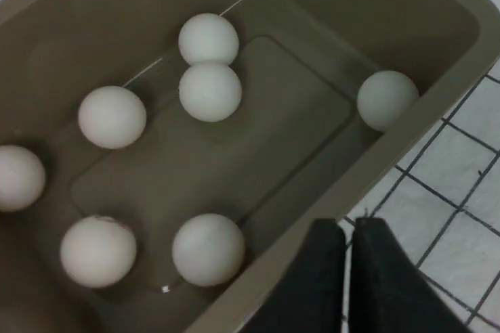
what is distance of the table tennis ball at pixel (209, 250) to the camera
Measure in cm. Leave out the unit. 32.7
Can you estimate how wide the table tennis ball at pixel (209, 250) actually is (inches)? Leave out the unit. 1.6
